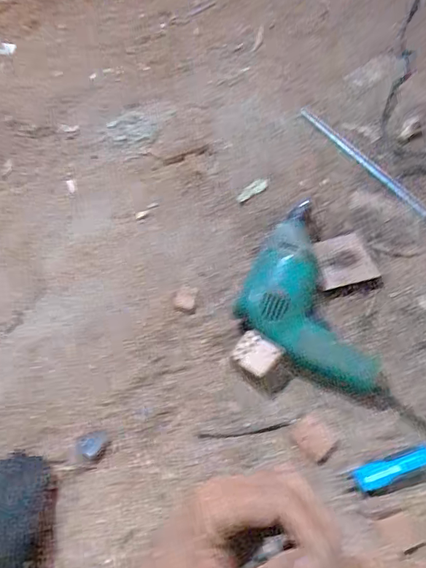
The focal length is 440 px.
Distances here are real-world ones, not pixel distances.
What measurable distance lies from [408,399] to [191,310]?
10.84 inches

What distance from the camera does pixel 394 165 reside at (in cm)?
71.4

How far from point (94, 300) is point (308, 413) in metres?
0.314

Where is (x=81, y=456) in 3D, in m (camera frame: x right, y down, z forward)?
(-0.142, 0.187, 0.471)

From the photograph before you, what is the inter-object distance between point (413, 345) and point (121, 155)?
1.996 feet

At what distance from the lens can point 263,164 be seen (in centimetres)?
74.3

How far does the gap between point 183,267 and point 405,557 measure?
16.45 inches

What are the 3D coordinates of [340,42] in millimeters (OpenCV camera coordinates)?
(325, -616, 1107)

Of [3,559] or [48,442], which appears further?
[48,442]

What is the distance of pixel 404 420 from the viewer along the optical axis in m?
0.470

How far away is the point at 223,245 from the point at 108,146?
0.379 metres

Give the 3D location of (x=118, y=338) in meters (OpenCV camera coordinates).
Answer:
(-0.121, 0.070, 0.557)

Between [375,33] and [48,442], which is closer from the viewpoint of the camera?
[48,442]

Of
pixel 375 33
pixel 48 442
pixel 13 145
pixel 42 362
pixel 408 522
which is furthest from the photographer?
pixel 375 33

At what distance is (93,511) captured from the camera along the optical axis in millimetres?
443

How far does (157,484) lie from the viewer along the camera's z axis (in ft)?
1.488

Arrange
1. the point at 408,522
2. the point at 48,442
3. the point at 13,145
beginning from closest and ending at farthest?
the point at 408,522
the point at 48,442
the point at 13,145

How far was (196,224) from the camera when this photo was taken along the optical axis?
2.233ft

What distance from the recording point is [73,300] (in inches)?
23.56

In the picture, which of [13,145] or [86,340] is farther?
[13,145]

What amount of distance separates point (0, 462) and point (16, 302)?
21.8cm

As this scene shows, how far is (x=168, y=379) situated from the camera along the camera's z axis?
518 millimetres

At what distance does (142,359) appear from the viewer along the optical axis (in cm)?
53.7
